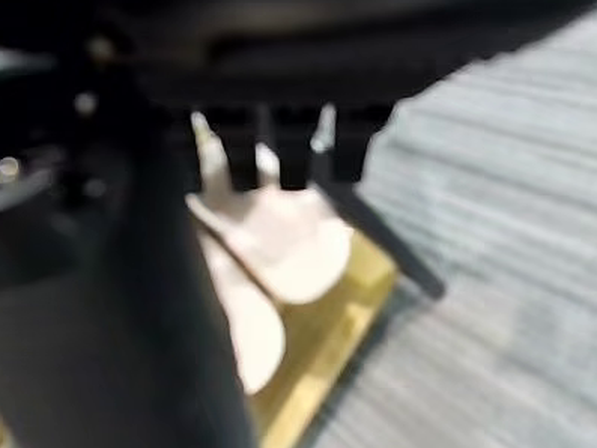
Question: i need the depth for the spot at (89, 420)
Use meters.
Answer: 0.074 meters

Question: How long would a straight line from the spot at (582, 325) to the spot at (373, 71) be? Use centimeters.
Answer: 59.6 centimeters

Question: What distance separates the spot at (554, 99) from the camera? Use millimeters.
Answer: 648 millimeters

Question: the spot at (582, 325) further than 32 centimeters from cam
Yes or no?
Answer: yes

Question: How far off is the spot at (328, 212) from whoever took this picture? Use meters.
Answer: 0.419 meters

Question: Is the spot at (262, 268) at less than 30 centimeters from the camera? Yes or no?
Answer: no

